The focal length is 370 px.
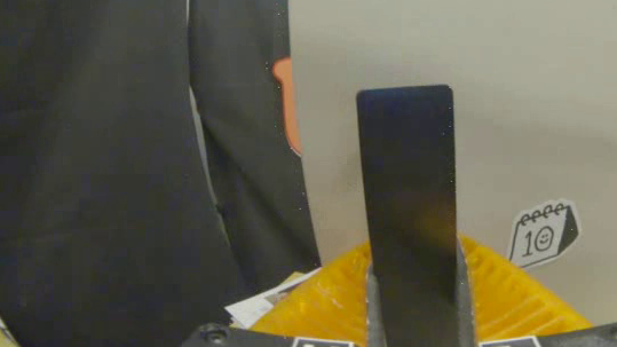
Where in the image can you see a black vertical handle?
(408, 183)

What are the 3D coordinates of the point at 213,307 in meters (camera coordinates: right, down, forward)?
(-0.330, 0.500, 1.085)

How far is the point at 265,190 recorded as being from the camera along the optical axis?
99.8 centimetres

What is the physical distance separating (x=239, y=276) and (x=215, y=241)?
0.538ft

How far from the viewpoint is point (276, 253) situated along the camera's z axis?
3.486ft

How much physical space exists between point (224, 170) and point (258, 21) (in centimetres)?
47.5

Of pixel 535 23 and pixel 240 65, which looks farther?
pixel 240 65

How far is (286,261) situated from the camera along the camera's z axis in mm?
1054

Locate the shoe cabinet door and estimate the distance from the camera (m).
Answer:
(540, 58), 0.141 m

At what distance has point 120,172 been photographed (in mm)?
893

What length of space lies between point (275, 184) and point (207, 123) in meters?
0.279

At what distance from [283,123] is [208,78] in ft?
0.907

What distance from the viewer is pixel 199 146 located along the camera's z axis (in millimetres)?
1046

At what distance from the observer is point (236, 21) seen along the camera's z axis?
0.918 m

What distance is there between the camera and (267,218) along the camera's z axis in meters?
1.029

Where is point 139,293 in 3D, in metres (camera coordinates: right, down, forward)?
(-0.522, 0.427, 0.944)

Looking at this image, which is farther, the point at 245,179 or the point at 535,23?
the point at 245,179

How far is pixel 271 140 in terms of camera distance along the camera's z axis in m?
0.943
